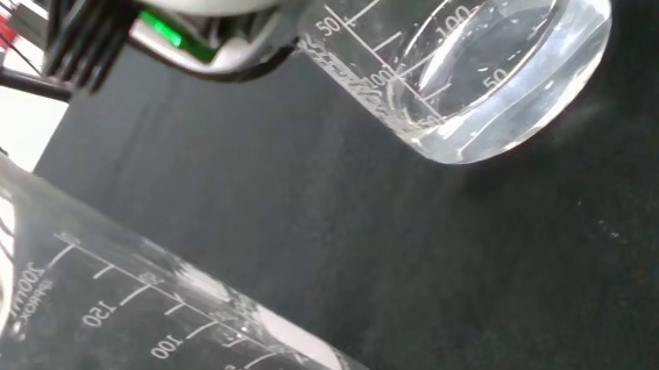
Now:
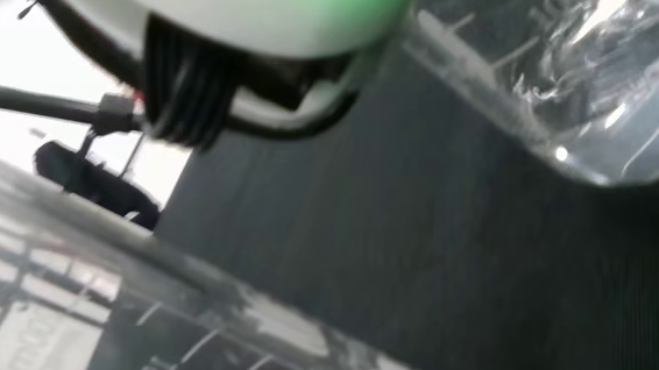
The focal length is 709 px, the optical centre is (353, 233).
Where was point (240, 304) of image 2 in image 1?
[175, 269]
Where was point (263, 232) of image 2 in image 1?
[149, 197]
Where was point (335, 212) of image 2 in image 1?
[220, 189]
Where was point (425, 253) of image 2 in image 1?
[295, 234]
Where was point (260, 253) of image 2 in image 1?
[145, 216]
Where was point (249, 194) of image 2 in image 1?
[135, 159]
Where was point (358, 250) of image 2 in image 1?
[239, 225]
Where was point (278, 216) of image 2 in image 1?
[165, 185]
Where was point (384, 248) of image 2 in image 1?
[262, 226]
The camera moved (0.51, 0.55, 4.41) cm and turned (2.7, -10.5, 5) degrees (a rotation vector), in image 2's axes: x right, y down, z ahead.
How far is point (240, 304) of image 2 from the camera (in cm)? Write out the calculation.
Match in image 1: (175, 269)
Lens distortion: small
Corrected for the turn = (175, 269) rotated by (-2.7, 10.5, -5) degrees = (313, 311)
Disparity in x = 313 - 240 = 73 px
Pixels from centre = 313 - 353 = -40 px
Depth = (focal length * move right - pixels from centre * move ahead) / disparity = (709 * 0.51 - (-40) * 4.41) / 73 = (361.59 - (-176.4)) / 73 = 537.99 / 73 = 7.4 cm
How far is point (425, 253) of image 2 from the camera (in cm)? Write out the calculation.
Match in image 1: (295, 234)
Lens distortion: small
Corrected for the turn = (295, 234) rotated by (-2.7, 10.5, -5) degrees = (427, 267)
Disparity in y = 267 - 253 = 14 px
Pixels from centre = 267 - 233 = 34 px
Depth = (focal length * move down - pixels from centre * move ahead) / disparity = (709 * 0.55 - 34 * 4.41) / 14 = (389.95 - 149.94) / 14 = 240.01 / 14 = 17.1 cm
